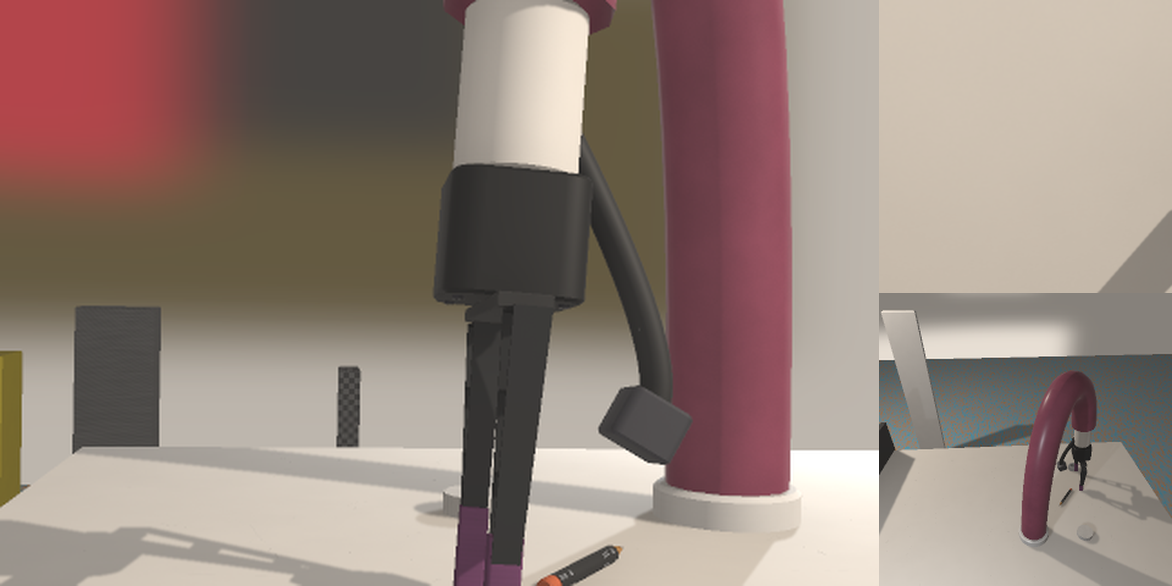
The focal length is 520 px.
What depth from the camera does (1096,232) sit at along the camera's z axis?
0.105m

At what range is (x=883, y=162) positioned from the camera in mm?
87

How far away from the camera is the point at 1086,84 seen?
8.5 cm

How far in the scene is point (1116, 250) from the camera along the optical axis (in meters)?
0.109

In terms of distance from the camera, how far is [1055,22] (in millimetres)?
77

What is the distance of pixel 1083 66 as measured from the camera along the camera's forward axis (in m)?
0.083

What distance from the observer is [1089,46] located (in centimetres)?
8.1

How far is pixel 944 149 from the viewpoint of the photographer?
0.088m
